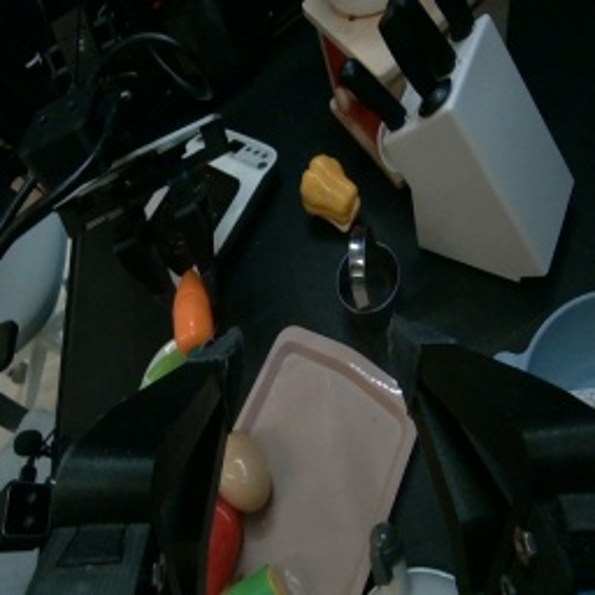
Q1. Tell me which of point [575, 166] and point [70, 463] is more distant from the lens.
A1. point [575, 166]

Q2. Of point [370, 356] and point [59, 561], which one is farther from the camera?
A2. point [370, 356]

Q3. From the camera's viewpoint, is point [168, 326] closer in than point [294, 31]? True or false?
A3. true

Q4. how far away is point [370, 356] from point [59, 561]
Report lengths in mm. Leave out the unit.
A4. 288

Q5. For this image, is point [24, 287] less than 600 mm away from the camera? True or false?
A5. false

